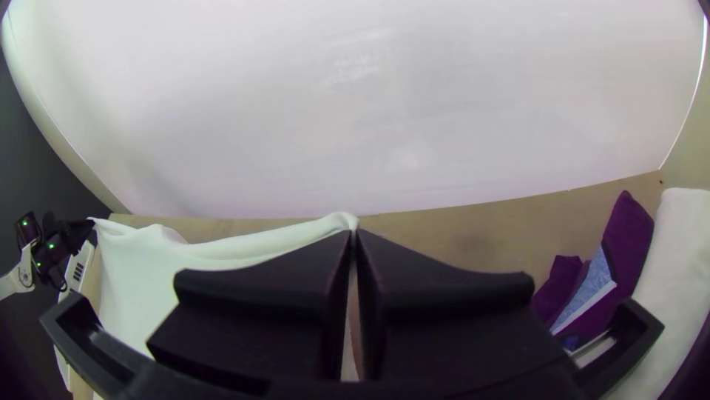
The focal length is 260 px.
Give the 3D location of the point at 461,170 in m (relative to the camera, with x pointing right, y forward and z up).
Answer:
(0.159, 0.357, -0.001)

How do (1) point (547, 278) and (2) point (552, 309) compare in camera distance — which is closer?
(2) point (552, 309)

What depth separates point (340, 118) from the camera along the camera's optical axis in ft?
1.055

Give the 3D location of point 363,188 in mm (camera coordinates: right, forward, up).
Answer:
(13, 416, -30)

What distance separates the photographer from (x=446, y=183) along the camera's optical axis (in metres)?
0.381

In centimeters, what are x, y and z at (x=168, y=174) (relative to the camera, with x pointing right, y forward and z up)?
(-44.2, 48.1, -1.1)

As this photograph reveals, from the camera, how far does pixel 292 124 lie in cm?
33.9

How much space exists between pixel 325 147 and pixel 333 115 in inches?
2.28

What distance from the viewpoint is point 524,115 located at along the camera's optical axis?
0.890 feet

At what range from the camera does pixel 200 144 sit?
392 mm

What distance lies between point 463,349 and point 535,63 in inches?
12.03

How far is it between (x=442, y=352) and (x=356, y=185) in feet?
1.255

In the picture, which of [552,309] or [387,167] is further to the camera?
[387,167]

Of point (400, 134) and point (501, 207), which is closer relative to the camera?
point (501, 207)

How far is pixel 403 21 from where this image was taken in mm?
219

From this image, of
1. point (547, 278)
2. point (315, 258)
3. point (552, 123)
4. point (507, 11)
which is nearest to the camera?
point (315, 258)

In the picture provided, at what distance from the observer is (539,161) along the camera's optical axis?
320mm

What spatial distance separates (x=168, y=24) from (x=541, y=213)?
0.483 m

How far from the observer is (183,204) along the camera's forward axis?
22.26 inches

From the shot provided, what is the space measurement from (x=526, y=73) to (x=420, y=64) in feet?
0.430

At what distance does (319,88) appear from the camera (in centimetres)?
29.1

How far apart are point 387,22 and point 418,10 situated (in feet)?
0.112

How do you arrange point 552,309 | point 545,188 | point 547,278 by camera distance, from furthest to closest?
point 545,188 > point 547,278 > point 552,309
